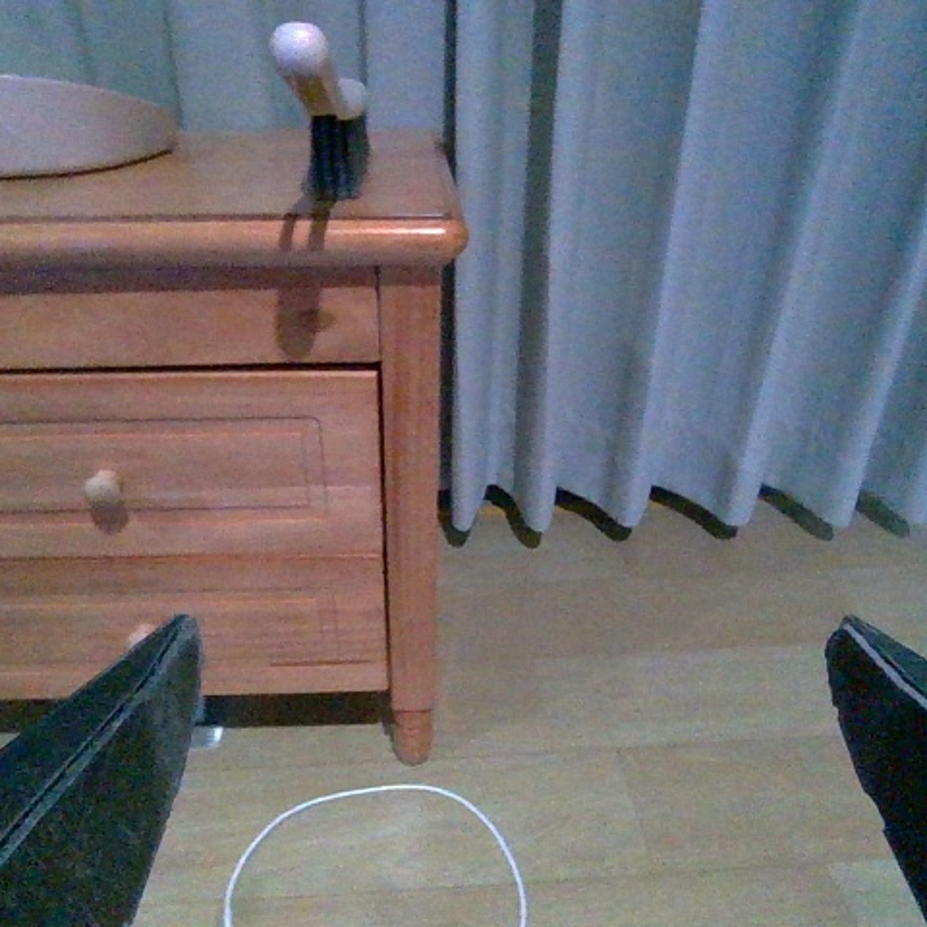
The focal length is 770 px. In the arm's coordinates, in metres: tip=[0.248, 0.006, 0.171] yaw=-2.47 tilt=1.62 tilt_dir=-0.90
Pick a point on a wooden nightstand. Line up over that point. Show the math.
Wooden nightstand: pixel (134, 394)
Going straight down, the gripper lands: below the picture
Gap right in the picture ≈ -0.210 m
Gap up in the picture ≈ 0.370 m
Picture right, in the arm's axes = (cos(yaw), sin(yaw)) = (cos(-2.47), sin(-2.47)) = (-0.783, -0.622)
Picture up, in the arm's axes = (-sin(yaw), cos(yaw)) = (0.622, -0.783)
Move = gap right * picture right + gap up * picture up = -0.210 * (-0.783, -0.622) + 0.370 * (0.622, -0.783) = (0.395, -0.159) m
Goal = tip + move = (0.248, 0.006) + (0.395, -0.159) = (0.643, -0.153) m
Distance to move = sqrt(0.395^2 + (-0.159)^2) = 0.426 m
Lined up already (within 0.02 m)? 0.426 >= 0.02, so no
